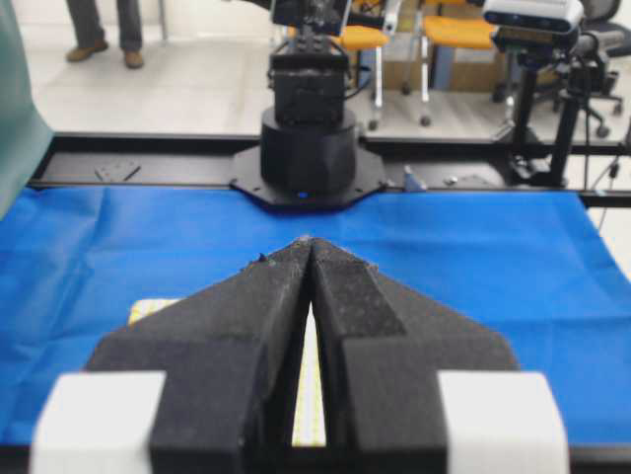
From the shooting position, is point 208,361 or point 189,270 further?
point 189,270

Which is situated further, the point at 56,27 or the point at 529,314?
the point at 56,27

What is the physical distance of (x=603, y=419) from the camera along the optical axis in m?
0.49

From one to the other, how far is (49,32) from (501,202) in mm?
4189

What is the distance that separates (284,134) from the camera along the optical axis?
0.70 meters

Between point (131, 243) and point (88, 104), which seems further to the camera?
point (88, 104)

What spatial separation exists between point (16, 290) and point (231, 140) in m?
0.37

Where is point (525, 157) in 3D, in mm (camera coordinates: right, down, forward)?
(311, -104, 878)

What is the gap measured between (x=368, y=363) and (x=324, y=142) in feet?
2.08

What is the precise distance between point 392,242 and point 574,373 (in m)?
0.24

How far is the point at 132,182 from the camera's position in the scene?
2.685 ft

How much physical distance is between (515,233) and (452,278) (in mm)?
123

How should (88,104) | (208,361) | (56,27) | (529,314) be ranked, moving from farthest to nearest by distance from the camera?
1. (56,27)
2. (88,104)
3. (529,314)
4. (208,361)

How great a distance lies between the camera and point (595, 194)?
78.5cm

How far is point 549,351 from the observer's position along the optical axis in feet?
1.82

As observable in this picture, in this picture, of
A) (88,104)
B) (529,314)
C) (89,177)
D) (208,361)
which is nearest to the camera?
(208,361)

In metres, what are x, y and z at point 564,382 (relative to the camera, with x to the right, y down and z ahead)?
(0.219, 0.127, 0.523)

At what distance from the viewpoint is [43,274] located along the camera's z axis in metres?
0.64

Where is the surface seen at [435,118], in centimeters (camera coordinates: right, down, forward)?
(66.9, -57.1, 318.4)

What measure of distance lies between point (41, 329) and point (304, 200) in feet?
1.02

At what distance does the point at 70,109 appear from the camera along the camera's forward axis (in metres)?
3.20

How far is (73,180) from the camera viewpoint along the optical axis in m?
0.81

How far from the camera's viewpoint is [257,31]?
4180mm
